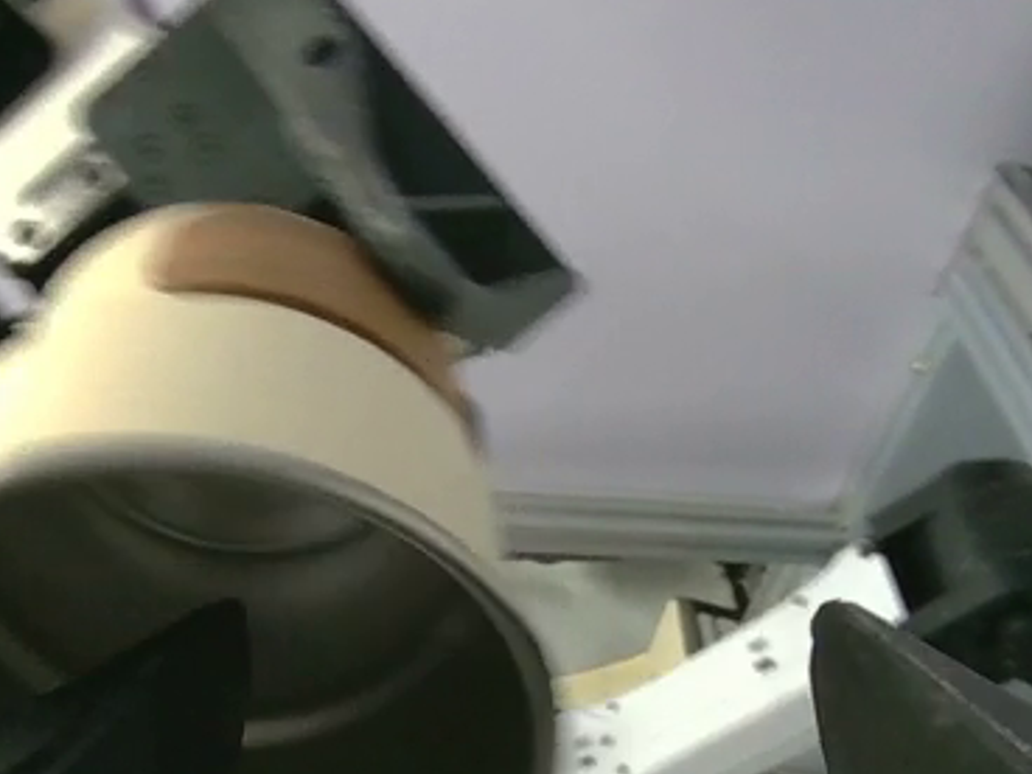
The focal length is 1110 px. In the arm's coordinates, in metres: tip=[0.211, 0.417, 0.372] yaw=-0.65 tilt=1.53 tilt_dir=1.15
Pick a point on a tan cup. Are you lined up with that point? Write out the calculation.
Tan cup: at (220, 419)
Going straight down, the gripper lands at: (527, 623)
Error right in the image: about 0.049 m, after correcting for the viewing angle (in raw pixels, the point is left of the landing spot)
Error up in the image: about 0.001 m
Image right, in the arm's axes = (cos(yaw), sin(yaw)) = (cos(-0.65), sin(-0.65)) = (0.796, -0.605)
Image up, in the arm's axes = (-sin(yaw), cos(yaw)) = (0.605, 0.796)
Move = error right * image right + error up * image up = 0.049 * (0.796, -0.605) + 0.001 * (0.605, 0.796) = (0.040, -0.029) m
New position = tip + move = (0.211, 0.417) + (0.040, -0.029) = (0.251, 0.388) m
Distance to move = sqrt(0.040^2 + (-0.029)^2) = 0.049 m
Lined up (within 0.02 m)? 0.049 >= 0.02, so no
